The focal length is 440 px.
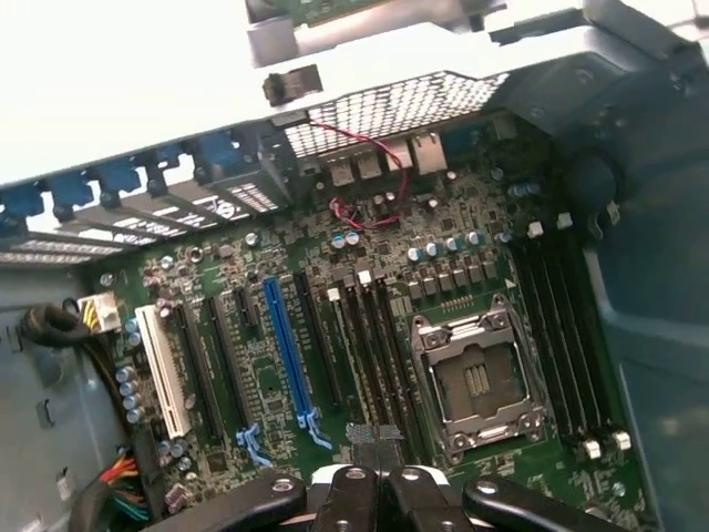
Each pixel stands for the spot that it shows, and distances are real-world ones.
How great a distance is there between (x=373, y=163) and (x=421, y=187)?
38mm

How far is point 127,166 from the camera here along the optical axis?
171 mm

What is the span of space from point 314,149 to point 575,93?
0.437ft

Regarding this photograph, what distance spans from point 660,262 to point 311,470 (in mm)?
244

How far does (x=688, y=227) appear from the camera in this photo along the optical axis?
0.204m

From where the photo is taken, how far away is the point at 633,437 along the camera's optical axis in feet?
0.954

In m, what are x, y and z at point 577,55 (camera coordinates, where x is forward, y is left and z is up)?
(0.163, -0.085, 0.081)

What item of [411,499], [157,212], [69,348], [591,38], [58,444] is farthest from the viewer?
[69,348]

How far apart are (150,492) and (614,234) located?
32.5cm

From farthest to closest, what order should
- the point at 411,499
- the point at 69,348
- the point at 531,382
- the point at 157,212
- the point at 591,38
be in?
the point at 531,382, the point at 69,348, the point at 157,212, the point at 591,38, the point at 411,499

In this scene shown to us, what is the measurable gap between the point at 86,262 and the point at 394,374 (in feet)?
0.701

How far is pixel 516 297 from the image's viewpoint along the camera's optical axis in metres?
0.294

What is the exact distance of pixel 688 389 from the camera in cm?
23.0

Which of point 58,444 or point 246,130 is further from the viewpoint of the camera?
point 58,444

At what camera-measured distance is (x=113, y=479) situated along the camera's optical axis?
0.813ft

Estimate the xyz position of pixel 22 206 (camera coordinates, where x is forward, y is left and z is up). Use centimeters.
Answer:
(17.3, 13.3, 2.6)

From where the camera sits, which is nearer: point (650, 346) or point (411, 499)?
point (411, 499)

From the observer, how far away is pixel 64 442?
0.781 feet

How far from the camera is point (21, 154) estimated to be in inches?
5.48

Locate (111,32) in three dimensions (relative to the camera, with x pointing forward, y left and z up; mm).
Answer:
(304, 171, 168)

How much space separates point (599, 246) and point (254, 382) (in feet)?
0.795

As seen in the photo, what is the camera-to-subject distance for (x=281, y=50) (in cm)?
29.5
